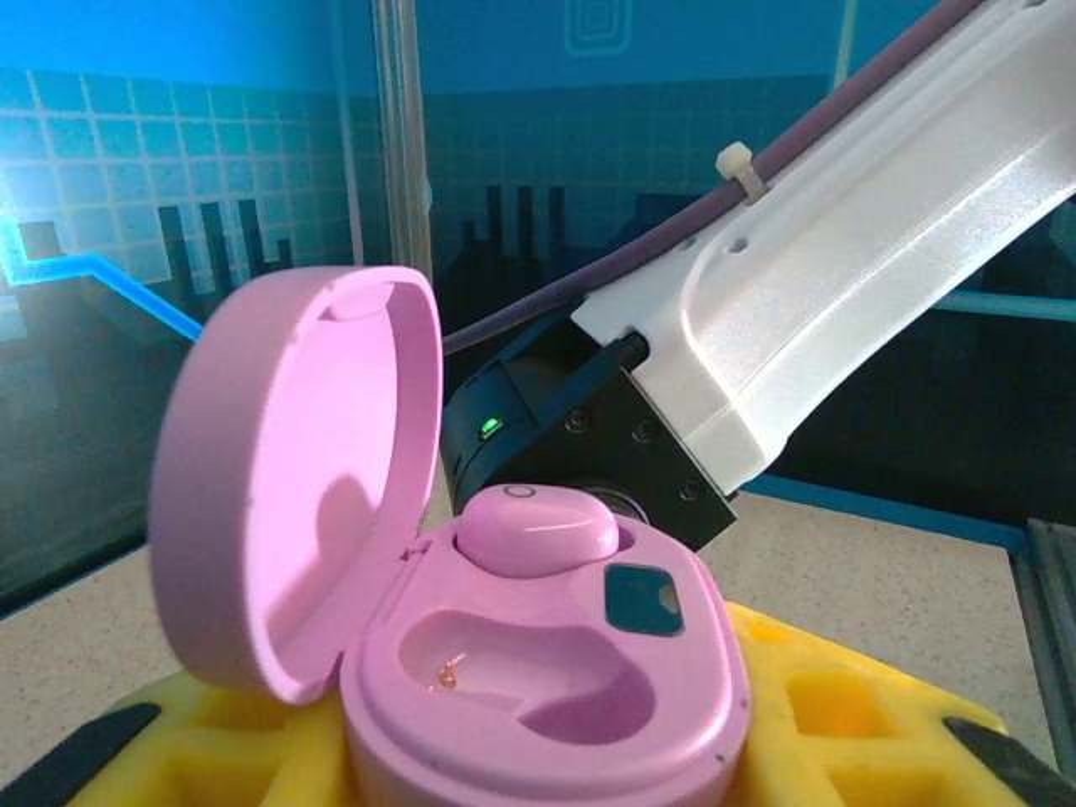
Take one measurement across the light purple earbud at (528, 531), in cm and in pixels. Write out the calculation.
Real span ≈ 2.0 cm
Edges: (458, 531), (617, 531)
Apparent span = 617 - 458 = 159 px
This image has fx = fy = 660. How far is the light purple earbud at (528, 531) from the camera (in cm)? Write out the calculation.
Depth = focal length · real span / apparent span = 660 · 2.0 / 159 = 8.3 cm
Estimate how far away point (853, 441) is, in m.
0.687
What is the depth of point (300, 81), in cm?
69.7
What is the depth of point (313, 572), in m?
0.073
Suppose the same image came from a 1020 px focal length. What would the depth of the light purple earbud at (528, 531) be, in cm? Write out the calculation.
Depth = focal length · real span / apparent span = 1020 · 2.0 / 159 = 12.8 cm
